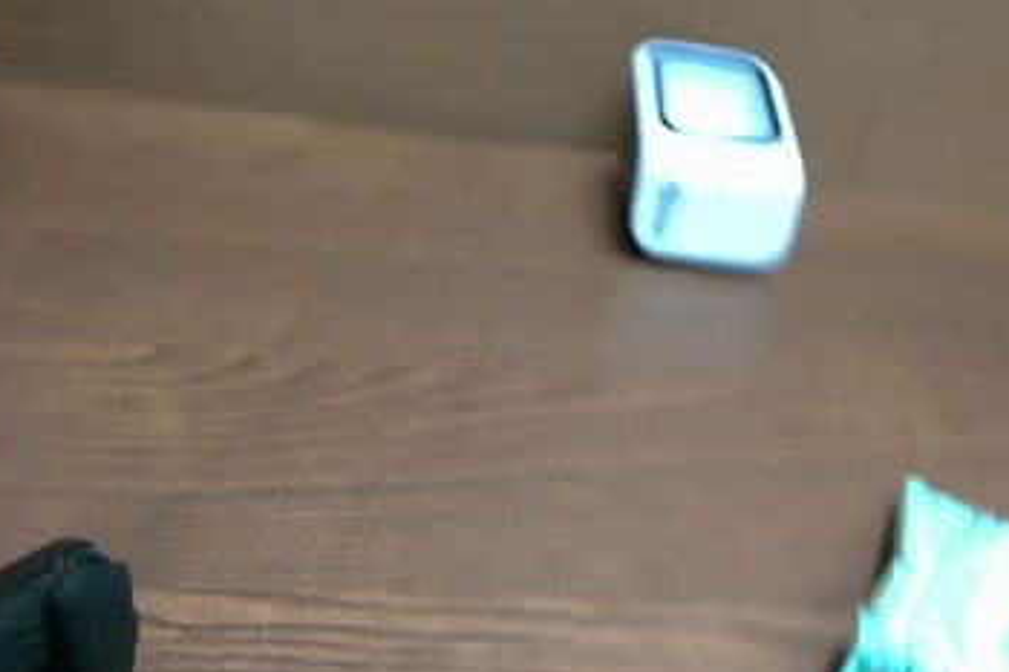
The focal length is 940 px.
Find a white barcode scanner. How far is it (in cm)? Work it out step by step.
Location: (713, 157)
Edges: (631, 152), (801, 159)
Span in pixels = √((801 - 631)² + (159 - 152)²) = 170 px
Actual span ≈ 9.3 cm
Distance = focal length · actual span / span in pixels = 940 · 9.3 / 170 = 51.4 cm
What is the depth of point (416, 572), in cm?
30.6
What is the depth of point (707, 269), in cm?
51.6
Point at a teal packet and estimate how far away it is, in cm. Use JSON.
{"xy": [949, 627], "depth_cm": 28.3}
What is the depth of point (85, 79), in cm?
59.3
